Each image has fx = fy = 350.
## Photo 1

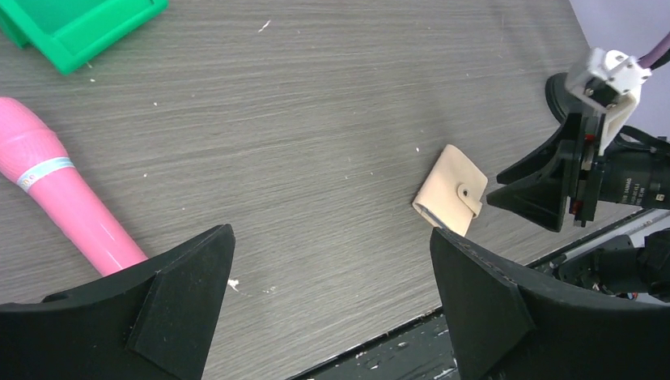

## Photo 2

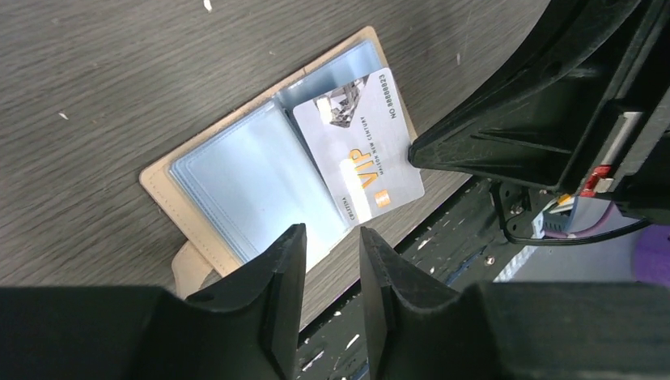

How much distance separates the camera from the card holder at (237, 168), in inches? 7.1 inches
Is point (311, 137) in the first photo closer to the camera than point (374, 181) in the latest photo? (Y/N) N
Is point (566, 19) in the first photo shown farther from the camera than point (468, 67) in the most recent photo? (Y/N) Y
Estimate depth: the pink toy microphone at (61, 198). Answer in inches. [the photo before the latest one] 10.2 inches
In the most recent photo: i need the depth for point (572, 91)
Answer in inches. 6.5 inches
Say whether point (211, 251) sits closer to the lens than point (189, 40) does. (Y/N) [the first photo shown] Y
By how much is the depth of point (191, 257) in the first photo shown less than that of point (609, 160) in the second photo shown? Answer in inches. 2.4 inches
